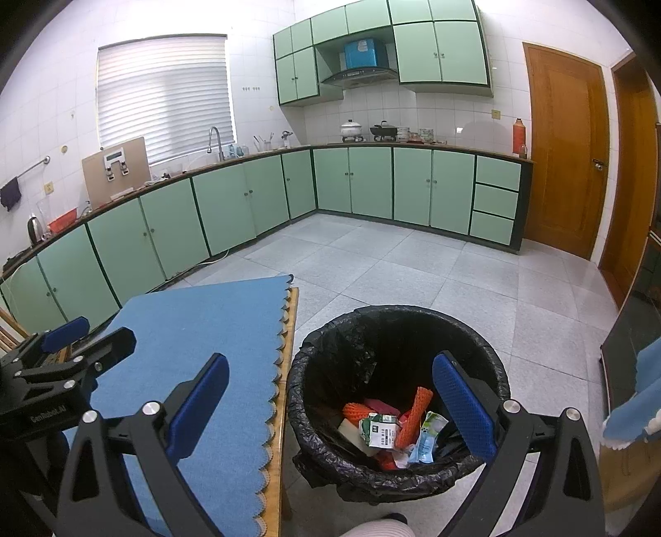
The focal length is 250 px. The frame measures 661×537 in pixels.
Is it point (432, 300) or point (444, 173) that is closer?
point (432, 300)

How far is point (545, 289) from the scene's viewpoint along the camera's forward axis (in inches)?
49.90

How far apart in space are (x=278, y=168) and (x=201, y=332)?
6.910 ft

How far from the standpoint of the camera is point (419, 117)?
6.798ft

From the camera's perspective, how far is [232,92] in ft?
6.527

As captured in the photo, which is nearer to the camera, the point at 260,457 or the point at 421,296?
the point at 260,457

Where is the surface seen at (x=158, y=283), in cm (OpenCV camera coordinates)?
(-131.7, 1.8, 160.1)

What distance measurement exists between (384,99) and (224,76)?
173.8 centimetres

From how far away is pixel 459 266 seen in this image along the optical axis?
161.3 cm

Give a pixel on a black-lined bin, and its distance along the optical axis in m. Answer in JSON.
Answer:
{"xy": [396, 330], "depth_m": 0.475}

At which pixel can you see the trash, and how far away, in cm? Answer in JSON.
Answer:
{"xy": [392, 425], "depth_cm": 43.1}

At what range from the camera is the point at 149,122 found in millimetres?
1469

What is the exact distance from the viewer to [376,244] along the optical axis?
1991 millimetres

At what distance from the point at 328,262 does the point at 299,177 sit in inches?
46.73

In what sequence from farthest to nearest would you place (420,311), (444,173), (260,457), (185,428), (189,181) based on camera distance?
(444,173), (189,181), (420,311), (260,457), (185,428)

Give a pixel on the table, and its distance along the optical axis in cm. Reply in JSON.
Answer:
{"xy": [280, 400], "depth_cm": 35.2}

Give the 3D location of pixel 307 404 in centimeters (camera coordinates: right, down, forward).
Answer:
(-3.5, 17.5, 33.0)

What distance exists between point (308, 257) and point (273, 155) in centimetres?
109.0

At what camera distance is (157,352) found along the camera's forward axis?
428mm

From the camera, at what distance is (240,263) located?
192.6cm
